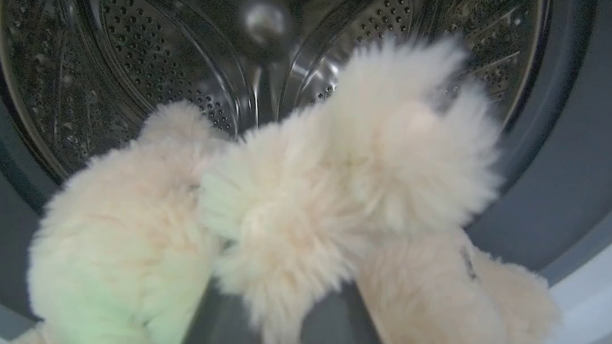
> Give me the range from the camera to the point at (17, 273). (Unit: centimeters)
11.6
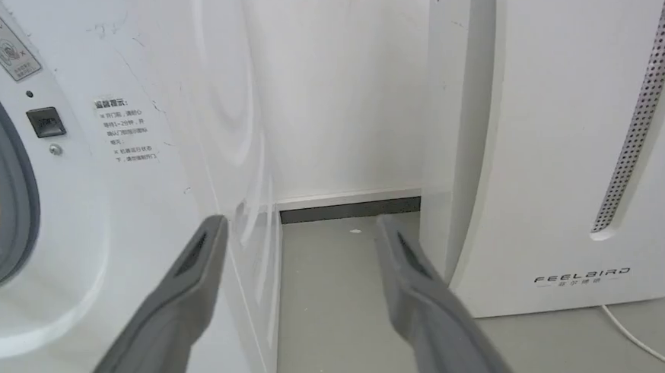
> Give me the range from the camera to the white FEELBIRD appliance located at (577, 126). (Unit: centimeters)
45.2
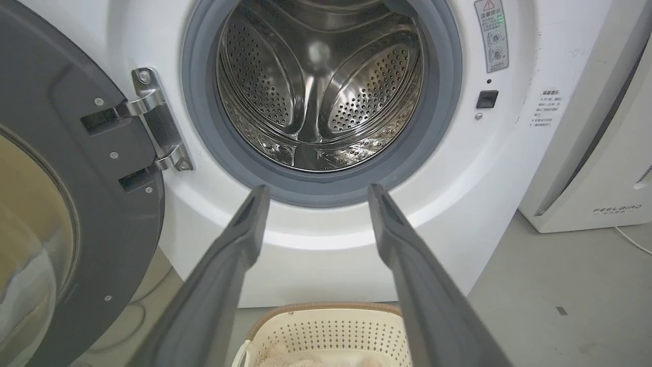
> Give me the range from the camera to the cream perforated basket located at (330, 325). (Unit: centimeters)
46.9
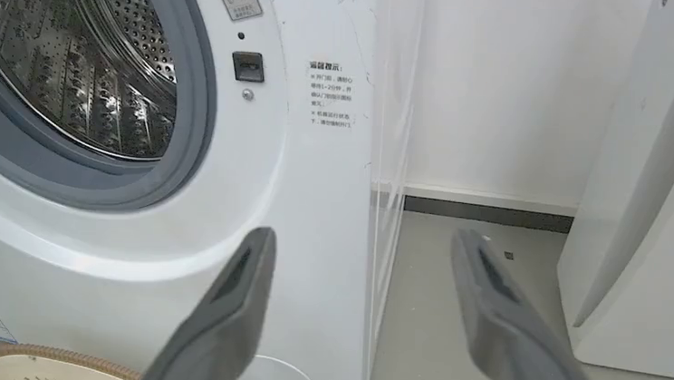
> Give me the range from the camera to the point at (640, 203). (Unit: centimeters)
51.5
